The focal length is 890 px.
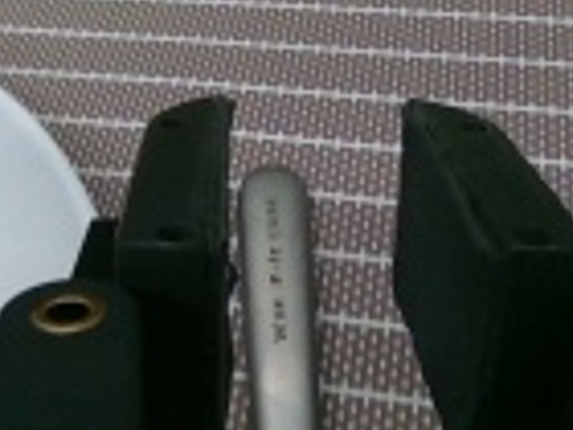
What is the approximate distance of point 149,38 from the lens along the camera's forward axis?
20.1 cm

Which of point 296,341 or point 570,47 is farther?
point 570,47

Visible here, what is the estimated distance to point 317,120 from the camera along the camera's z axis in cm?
18.4

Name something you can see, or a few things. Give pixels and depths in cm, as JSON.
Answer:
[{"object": "metal handle", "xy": [280, 378], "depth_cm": 14.1}]

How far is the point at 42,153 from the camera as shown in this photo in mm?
162

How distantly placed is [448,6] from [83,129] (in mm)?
85

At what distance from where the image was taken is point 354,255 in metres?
0.17

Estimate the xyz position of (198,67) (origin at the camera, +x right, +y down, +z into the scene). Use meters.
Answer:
(-0.020, -0.033, 0.194)

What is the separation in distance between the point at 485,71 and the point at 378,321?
0.06 meters

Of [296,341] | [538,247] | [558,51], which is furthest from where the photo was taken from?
[558,51]

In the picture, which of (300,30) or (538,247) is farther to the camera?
(300,30)

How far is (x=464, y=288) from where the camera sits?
84 millimetres

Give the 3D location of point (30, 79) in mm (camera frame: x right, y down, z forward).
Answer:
(-58, -31, 197)

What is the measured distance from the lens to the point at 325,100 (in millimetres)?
187

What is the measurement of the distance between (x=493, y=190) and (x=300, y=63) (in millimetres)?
113

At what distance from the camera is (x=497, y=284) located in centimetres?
7.8

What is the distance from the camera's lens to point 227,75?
193 mm
